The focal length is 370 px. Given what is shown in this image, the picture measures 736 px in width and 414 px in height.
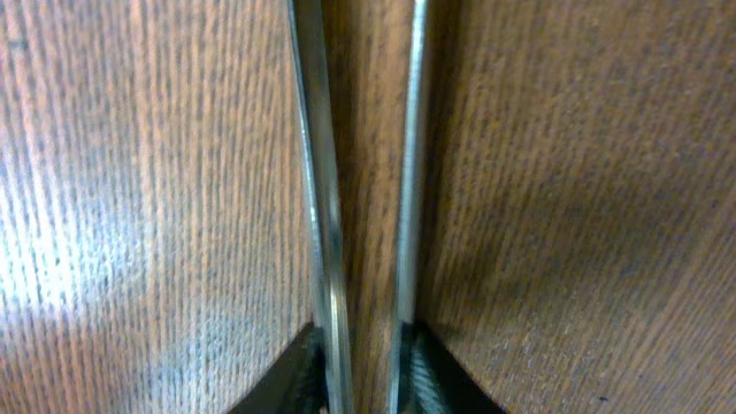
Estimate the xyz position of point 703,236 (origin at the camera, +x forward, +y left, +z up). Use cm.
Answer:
(8.7, -7.8, -0.7)

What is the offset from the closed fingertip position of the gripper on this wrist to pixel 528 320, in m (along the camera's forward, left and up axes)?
(0.000, -0.042, 0.005)

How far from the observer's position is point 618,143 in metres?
0.08

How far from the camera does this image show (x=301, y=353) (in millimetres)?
74

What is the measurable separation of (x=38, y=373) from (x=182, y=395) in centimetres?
3.8

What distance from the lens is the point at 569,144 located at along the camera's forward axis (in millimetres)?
78

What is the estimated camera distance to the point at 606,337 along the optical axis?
0.10 meters

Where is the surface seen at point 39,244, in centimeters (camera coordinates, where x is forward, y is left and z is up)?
(8.5, 7.6, -0.8)

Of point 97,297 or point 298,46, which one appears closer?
point 298,46

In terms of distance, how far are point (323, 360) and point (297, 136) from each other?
0.06 meters

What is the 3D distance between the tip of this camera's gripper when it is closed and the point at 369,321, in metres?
0.005

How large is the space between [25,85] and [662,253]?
5.58 inches

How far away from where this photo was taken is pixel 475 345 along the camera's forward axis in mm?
98

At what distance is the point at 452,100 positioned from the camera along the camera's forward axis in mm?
74

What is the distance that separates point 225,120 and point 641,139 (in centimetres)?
8.6

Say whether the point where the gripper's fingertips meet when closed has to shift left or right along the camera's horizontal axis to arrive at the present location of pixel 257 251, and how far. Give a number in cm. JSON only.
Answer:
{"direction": "left", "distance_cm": 2.5}

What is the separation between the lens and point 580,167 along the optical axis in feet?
0.26

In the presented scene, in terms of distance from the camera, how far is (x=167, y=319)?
0.09 metres

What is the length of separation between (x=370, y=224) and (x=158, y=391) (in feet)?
0.26

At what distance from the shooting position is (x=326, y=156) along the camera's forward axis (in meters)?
0.08

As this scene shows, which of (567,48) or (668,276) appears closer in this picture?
(567,48)

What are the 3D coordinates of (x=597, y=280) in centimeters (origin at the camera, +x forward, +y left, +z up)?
(9.1, -5.6, -1.8)

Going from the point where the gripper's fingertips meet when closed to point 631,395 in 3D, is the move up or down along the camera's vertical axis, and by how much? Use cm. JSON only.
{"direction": "down", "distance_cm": 2.0}

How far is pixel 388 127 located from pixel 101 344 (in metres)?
0.09

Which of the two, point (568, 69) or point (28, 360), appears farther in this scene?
point (28, 360)
